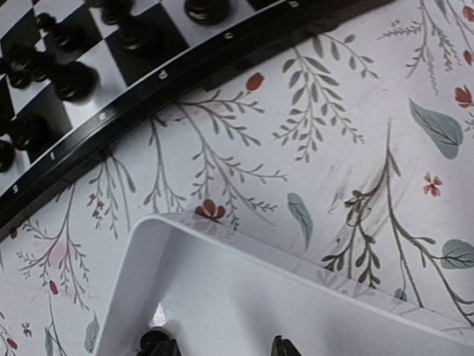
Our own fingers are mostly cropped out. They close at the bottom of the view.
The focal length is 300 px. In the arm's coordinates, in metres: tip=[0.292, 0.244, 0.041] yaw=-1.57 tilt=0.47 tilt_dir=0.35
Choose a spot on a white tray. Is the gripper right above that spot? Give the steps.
White tray: pixel (230, 292)
Going straight down, the gripper lands at: (236, 316)
Offset right in the picture ≈ -0.003 m
Offset up in the picture ≈ 0.011 m
Picture right, in the arm's axes = (cos(yaw), sin(yaw)) = (cos(-1.57), sin(-1.57)) = (0.001, -1.000)
Picture up, in the arm's axes = (-sin(yaw), cos(yaw)) = (1.000, 0.001)
Move = offset right × picture right + offset up × picture up = -0.003 × (0.001, -1.000) + 0.011 × (1.000, 0.001) = (0.011, 0.003) m
Target = tip + move = (0.292, 0.244) + (0.011, 0.003) = (0.303, 0.247) m
Distance to move = √(0.011² + 0.003²) = 0.011 m
Lined up (within 0.02 m)? 0.011 < 0.02, so yes
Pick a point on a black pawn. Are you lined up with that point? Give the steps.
Black pawn: pixel (69, 36)
Going straight down, the gripper lands at: (236, 316)
Offset right in the picture ≈ -0.075 m
Offset up in the picture ≈ 0.132 m
Picture right, in the arm's axes = (cos(yaw), sin(yaw)) = (cos(-1.57), sin(-1.57)) = (0.001, -1.000)
Picture up, in the arm's axes = (-sin(yaw), cos(yaw)) = (1.000, 0.001)
Move = offset right × picture right + offset up × picture up = -0.075 × (0.001, -1.000) + 0.132 × (1.000, 0.001) = (0.132, 0.075) m
Target = tip + move = (0.292, 0.244) + (0.132, 0.075) = (0.424, 0.319) m
Distance to move = √(0.132² + 0.075²) = 0.152 m
Lined up (within 0.02 m)? 0.152 ≥ 0.02, so no
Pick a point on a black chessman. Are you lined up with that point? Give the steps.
Black chessman: pixel (74, 80)
Going straight down, the gripper lands at: (236, 316)
Offset right in the picture ≈ -0.065 m
Offset up in the picture ≈ 0.105 m
Picture right, in the arm's axes = (cos(yaw), sin(yaw)) = (cos(-1.57), sin(-1.57)) = (0.001, -1.000)
Picture up, in the arm's axes = (-sin(yaw), cos(yaw)) = (1.000, 0.001)
Move = offset right × picture right + offset up × picture up = -0.065 × (0.001, -1.000) + 0.105 × (1.000, 0.001) = (0.105, 0.065) m
Target = tip + move = (0.292, 0.244) + (0.105, 0.065) = (0.397, 0.309) m
Distance to move = √(0.105² + 0.065²) = 0.123 m
Lined up (within 0.02 m)? 0.123 ≥ 0.02, so no
